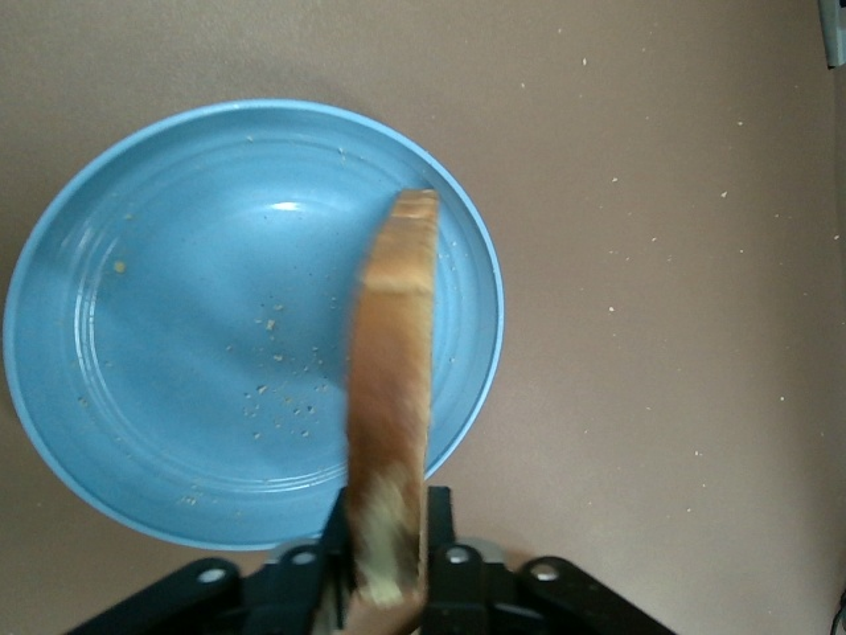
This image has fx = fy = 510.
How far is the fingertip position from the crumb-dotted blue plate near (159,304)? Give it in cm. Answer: 12.7 centimetres
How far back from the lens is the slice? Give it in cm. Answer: 11.5 centimetres
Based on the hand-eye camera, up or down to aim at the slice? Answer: Up
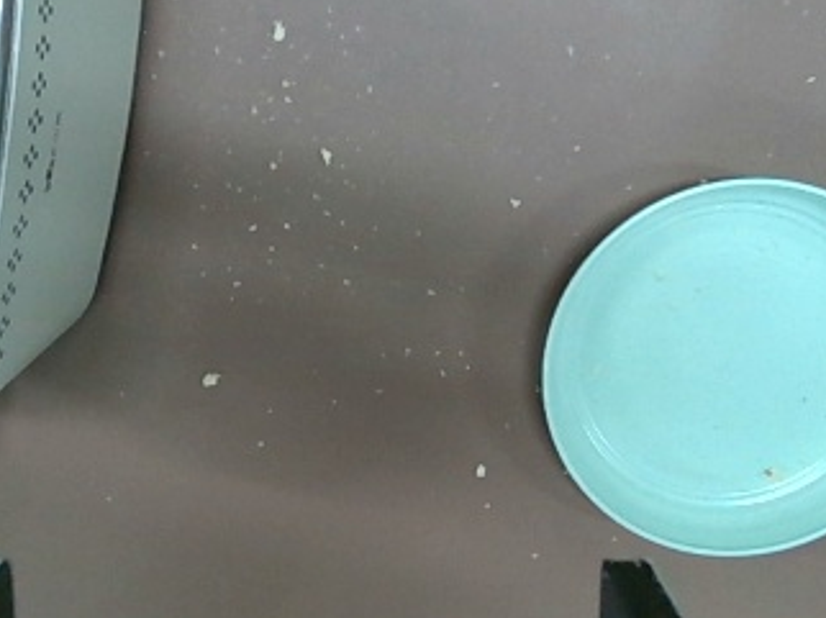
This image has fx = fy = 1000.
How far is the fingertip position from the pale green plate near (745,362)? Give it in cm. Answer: 40.5 centimetres
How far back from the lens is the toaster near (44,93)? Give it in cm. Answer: 35.9 centimetres
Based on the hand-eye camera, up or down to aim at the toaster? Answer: Up
